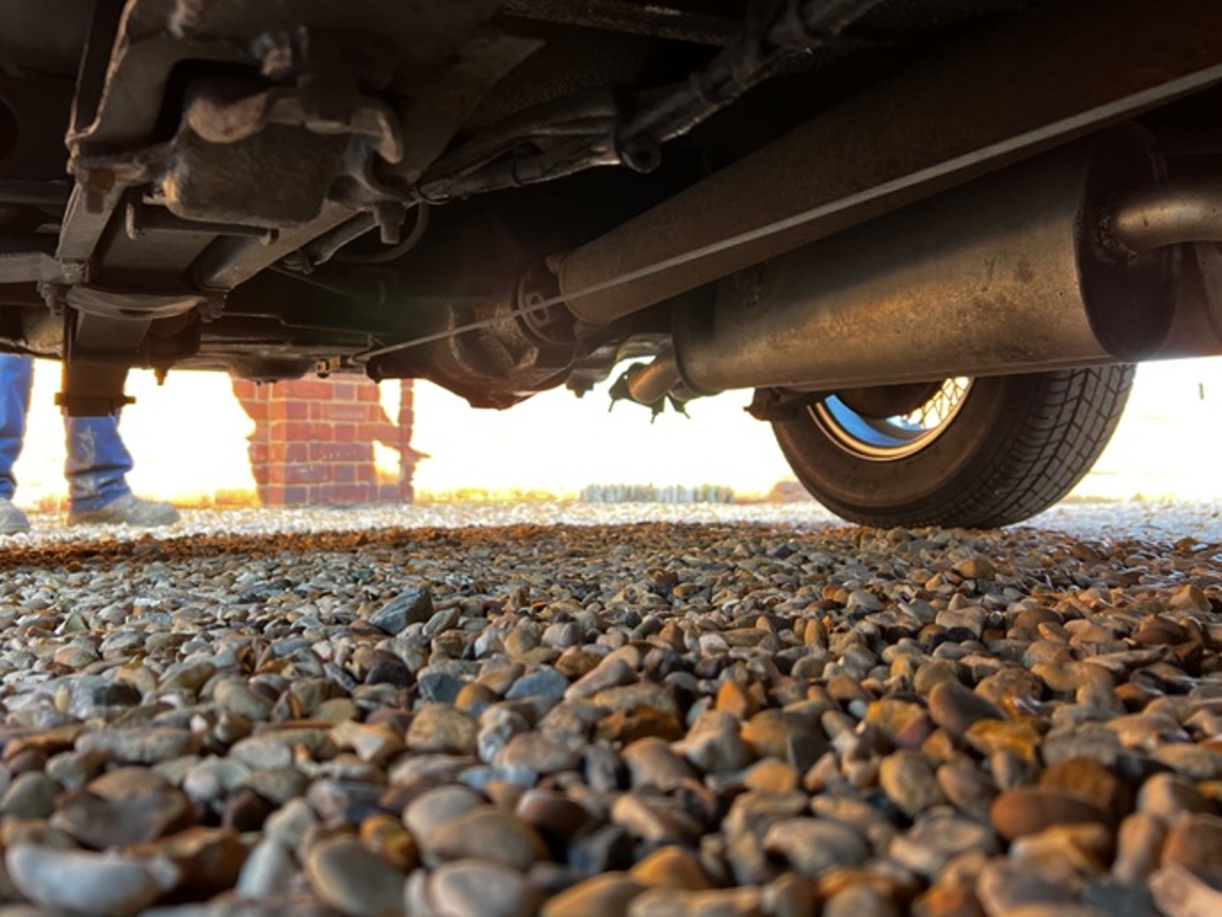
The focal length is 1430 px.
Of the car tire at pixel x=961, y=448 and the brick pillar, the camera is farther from the brick pillar.
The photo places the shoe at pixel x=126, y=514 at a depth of 3.32 m.
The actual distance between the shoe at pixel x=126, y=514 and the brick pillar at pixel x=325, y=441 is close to 1.19 m.
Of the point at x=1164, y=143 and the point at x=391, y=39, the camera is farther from the point at x=1164, y=143.
